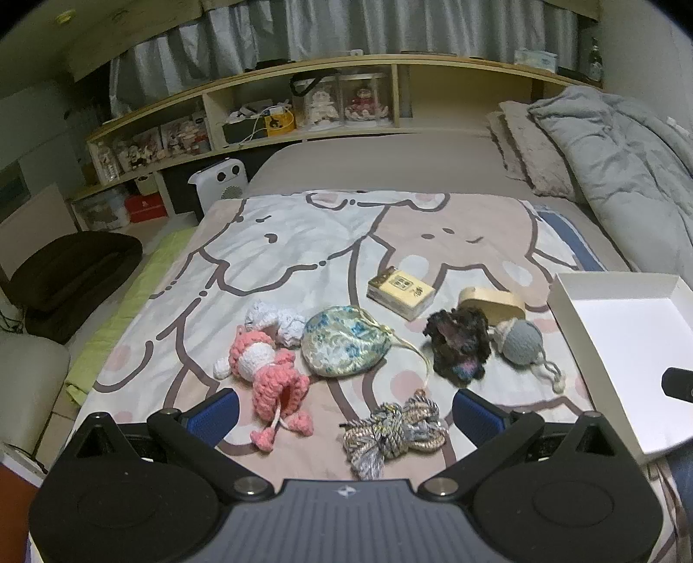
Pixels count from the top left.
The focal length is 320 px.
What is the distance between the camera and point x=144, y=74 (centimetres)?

100.9cm

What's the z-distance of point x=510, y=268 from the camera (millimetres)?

451mm

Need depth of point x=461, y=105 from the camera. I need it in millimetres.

1084mm

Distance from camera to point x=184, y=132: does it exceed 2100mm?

no

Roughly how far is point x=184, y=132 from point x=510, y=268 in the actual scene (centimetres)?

134.7cm

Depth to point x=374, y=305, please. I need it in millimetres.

418mm

